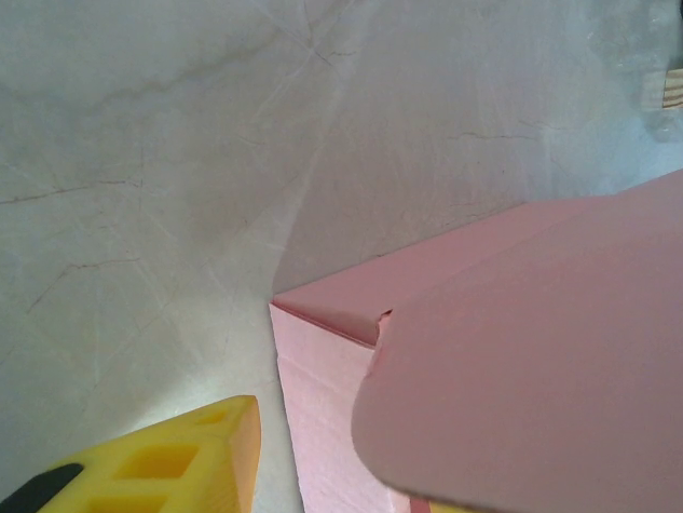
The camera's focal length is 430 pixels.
Is the spot at pixel (x=243, y=433) set back farther from the camera than the spot at pixel (x=220, y=366)? Reply YES or NO.

NO

As seen in the photo, which lies farther from the camera: the spot at pixel (x=461, y=40) or the spot at pixel (x=159, y=366)?

The spot at pixel (x=461, y=40)

Now find how far the spot at pixel (x=159, y=366) is from the spot at pixel (x=461, y=40).

Approximately 14.4 centimetres

Which of the spot at pixel (x=482, y=89) and the spot at pixel (x=284, y=226) is at the front, depth-wise?

The spot at pixel (x=284, y=226)

camera to the spot at pixel (x=640, y=31) distance pls

Approximately 28.0 centimetres

